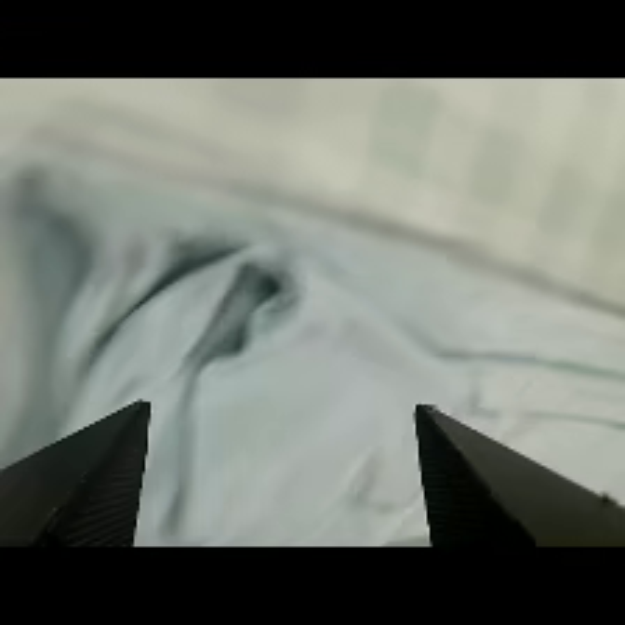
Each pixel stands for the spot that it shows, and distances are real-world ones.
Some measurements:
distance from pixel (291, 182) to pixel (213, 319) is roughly 6 cm
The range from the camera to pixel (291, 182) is 27 cm.
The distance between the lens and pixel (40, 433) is 24 cm.
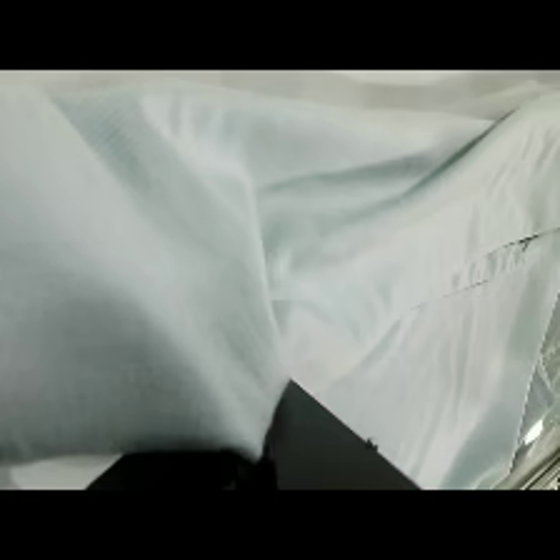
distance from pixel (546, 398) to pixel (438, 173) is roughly 38 cm
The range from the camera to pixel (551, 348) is 54 cm.
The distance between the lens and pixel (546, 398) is 59 cm.
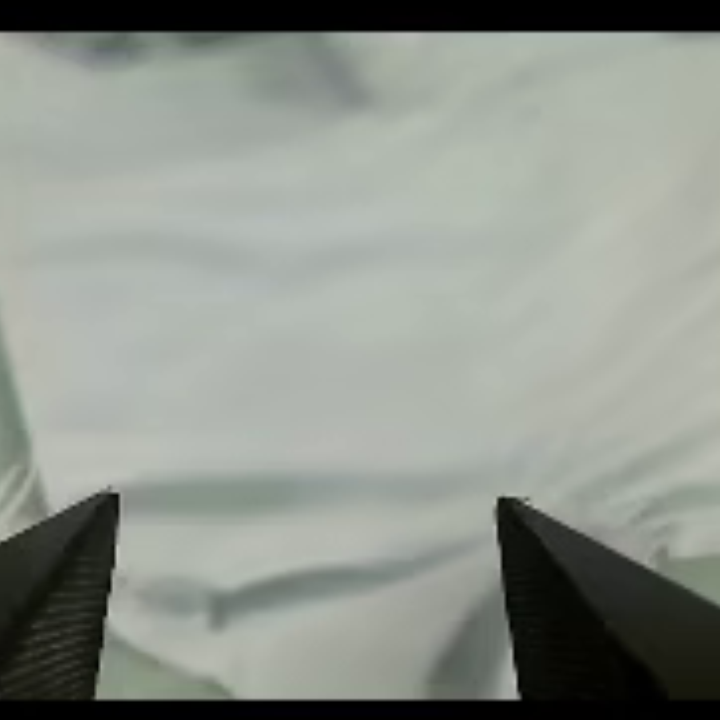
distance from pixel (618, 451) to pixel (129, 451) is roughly 18 cm
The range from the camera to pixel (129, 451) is 26 cm.
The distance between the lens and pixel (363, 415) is 28 cm.
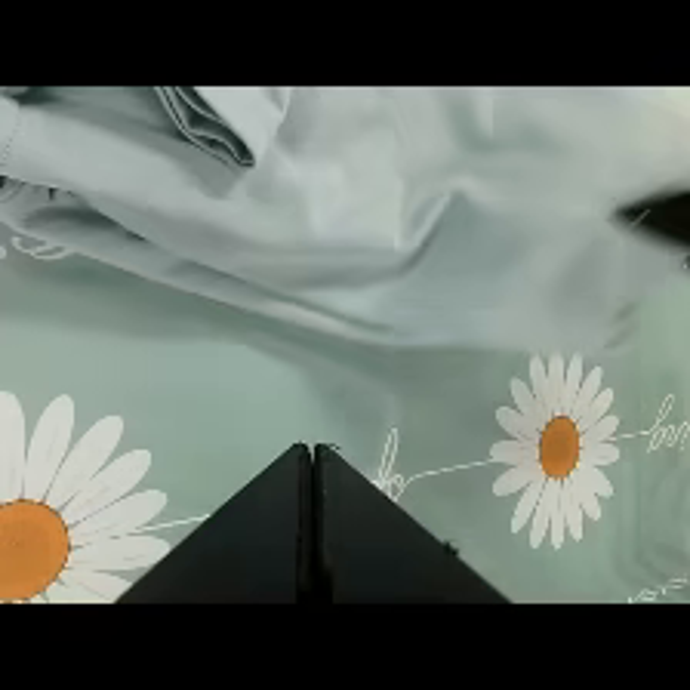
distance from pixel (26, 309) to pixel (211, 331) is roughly 8 cm
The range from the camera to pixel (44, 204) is 28 cm.
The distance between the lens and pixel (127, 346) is 30 cm.
